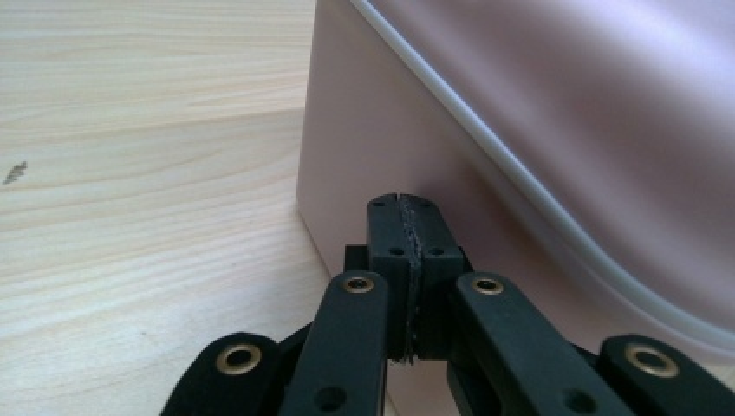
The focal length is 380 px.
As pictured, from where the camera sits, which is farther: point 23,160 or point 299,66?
point 299,66

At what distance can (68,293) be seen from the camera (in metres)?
0.159

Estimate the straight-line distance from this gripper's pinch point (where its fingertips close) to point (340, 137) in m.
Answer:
0.062

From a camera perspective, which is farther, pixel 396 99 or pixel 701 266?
pixel 396 99

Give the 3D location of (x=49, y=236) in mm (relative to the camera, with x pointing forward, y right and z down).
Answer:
(173, -147, 14)

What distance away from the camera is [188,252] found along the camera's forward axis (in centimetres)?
18.3

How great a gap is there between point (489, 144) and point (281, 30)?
0.315 m

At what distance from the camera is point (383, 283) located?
0.242 ft

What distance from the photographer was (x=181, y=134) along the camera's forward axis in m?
0.232

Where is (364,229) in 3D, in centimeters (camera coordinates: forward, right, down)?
(16.0, 0.0, 1.0)

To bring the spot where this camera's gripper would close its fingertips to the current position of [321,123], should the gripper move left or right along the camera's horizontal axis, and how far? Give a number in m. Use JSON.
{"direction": "left", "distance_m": 0.031}

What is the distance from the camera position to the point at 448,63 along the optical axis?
0.087m

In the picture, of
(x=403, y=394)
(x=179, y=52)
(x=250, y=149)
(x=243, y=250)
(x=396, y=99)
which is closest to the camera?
(x=396, y=99)

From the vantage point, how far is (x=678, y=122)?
6.5 cm

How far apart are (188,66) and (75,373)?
0.705ft

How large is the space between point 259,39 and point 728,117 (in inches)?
12.90

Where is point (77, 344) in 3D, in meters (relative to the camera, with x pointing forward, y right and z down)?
(0.148, -0.115, 0.055)

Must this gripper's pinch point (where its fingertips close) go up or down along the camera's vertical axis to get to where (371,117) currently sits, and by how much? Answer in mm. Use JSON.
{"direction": "up", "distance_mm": 37}

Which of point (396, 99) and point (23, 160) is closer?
point (396, 99)

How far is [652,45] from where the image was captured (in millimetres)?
68

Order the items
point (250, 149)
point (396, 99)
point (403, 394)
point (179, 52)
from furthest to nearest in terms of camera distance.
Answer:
1. point (179, 52)
2. point (250, 149)
3. point (403, 394)
4. point (396, 99)

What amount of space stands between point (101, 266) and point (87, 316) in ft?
0.079

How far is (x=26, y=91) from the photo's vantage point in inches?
8.87

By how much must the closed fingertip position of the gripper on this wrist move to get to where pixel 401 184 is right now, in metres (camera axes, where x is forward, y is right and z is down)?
(0.009, 0.001, -0.014)

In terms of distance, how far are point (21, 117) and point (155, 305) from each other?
14.8 centimetres

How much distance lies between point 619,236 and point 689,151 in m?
0.018

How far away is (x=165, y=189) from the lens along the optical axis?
20.4 centimetres
